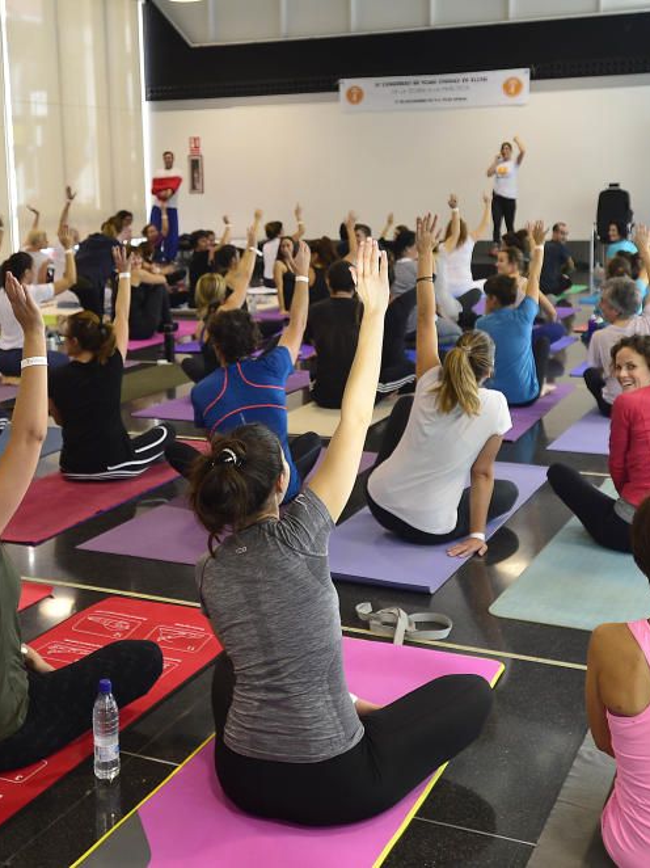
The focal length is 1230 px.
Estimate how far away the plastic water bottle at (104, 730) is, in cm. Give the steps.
Endpoints: (105, 678), (107, 782)
Physical size ≈ 27.9 cm
Size in the image = sqrt((107 - 105)^2 + (782 - 678)^2) = 104 px
Distance from the camera = focal length * physical size / size in the image = 1230 * 27.9 / 104 = 330.0 cm
